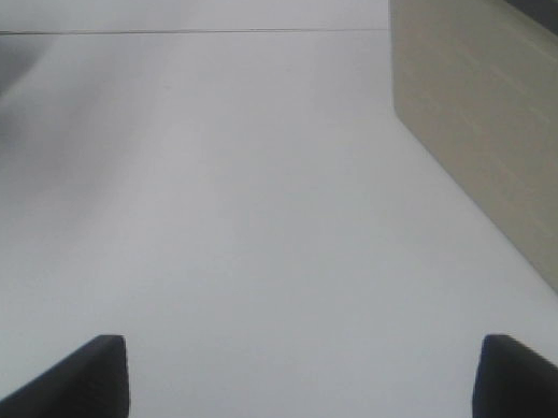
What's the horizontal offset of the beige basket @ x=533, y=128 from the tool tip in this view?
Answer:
Right: 6.1 inches.
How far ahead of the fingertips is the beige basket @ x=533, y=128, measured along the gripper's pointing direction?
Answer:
Approximately 9.8 inches.
